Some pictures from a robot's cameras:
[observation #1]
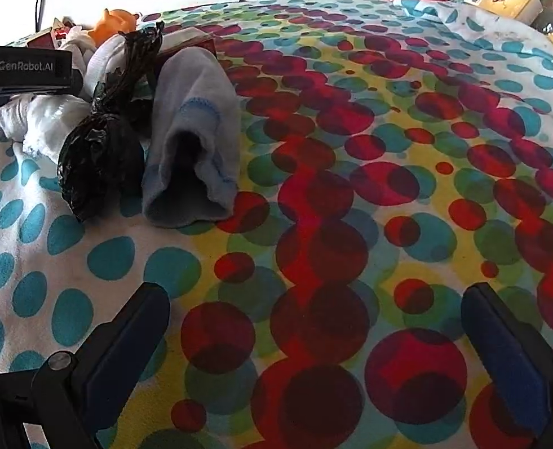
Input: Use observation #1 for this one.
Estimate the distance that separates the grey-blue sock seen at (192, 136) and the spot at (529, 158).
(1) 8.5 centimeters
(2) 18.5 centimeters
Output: 2
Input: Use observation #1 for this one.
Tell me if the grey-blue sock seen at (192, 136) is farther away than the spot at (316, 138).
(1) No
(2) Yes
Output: 1
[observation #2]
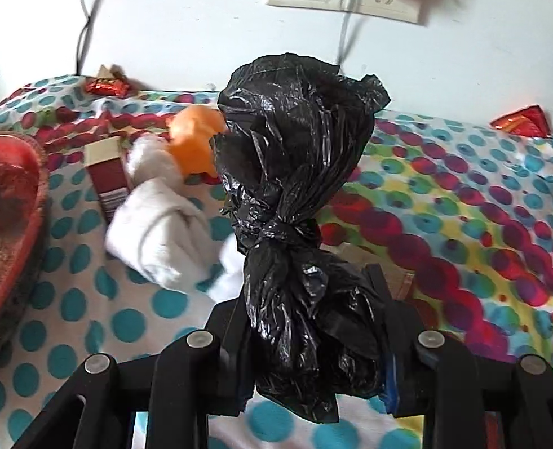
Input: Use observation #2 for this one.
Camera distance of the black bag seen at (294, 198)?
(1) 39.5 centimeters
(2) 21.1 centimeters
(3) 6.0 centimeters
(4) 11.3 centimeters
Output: 4
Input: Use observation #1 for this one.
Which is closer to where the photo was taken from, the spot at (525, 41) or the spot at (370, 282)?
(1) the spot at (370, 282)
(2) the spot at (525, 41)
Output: 1
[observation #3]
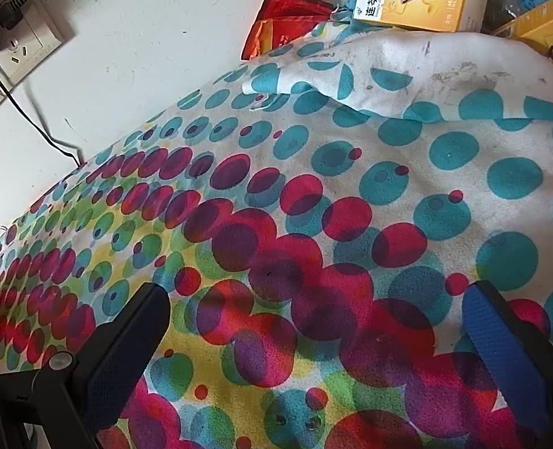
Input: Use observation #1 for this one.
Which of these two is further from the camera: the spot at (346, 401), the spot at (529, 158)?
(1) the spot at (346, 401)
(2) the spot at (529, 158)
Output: 2
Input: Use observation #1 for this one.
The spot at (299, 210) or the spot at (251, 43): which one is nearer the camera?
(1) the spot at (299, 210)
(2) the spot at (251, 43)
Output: 1
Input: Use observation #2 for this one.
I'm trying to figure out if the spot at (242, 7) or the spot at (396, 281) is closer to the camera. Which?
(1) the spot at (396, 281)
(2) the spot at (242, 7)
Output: 1
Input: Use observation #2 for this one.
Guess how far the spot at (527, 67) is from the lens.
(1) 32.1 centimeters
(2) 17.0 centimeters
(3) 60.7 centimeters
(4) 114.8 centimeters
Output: 1
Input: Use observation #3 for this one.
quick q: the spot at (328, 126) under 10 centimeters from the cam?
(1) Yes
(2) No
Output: 2
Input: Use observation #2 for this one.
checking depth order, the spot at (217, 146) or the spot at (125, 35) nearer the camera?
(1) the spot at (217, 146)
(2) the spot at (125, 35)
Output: 1
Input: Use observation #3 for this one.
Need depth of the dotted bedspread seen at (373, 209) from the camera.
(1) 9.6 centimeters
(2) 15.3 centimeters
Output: 2
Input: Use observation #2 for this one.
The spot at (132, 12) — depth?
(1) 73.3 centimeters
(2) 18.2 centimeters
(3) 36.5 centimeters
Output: 3
